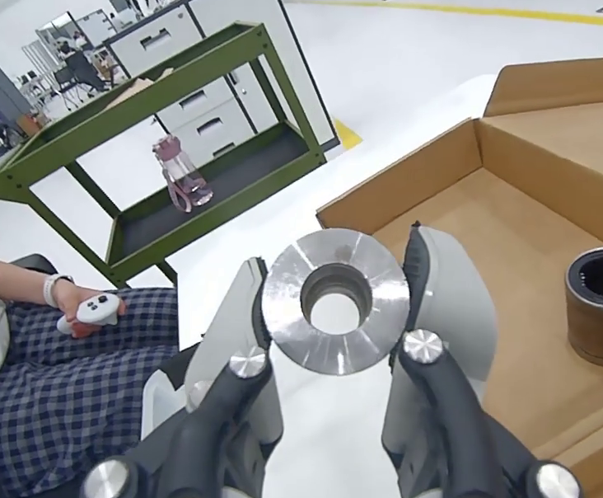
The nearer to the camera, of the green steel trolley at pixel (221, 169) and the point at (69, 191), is the green steel trolley at pixel (221, 169).
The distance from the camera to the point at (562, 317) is 288 mm.
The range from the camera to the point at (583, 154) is 313 mm.
